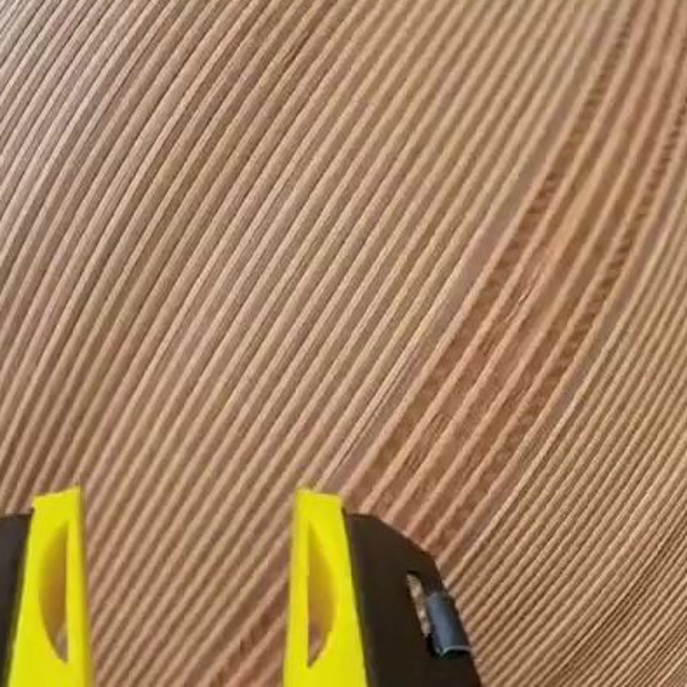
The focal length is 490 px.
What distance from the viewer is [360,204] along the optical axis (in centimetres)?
17.3

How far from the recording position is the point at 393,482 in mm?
177

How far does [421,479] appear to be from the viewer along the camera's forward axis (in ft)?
0.588

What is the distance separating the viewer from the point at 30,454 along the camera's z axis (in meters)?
0.147
